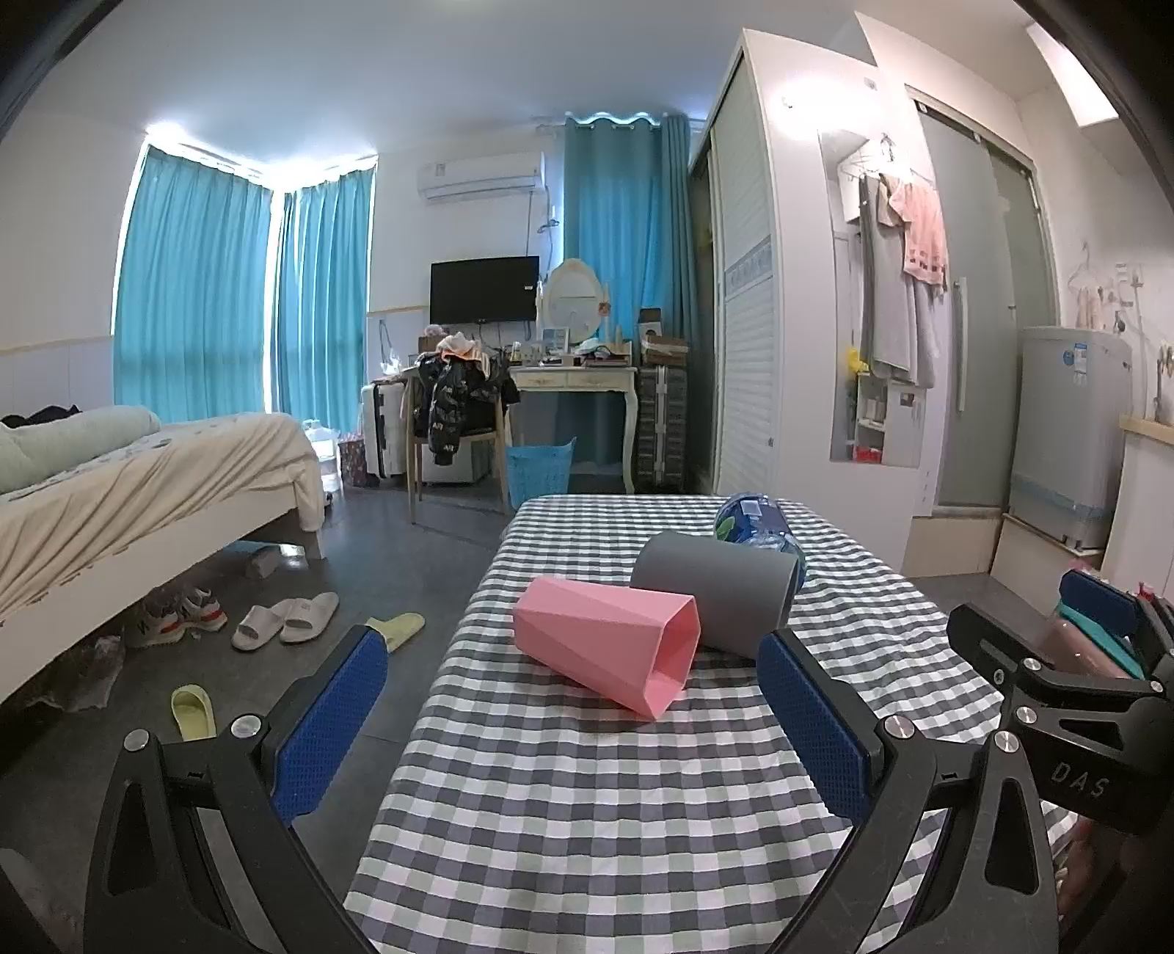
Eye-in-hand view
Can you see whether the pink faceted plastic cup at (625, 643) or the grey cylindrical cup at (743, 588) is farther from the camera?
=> grey cylindrical cup
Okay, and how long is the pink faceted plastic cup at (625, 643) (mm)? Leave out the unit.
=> 106
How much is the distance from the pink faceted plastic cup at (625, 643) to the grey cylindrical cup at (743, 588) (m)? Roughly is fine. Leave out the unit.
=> 0.08
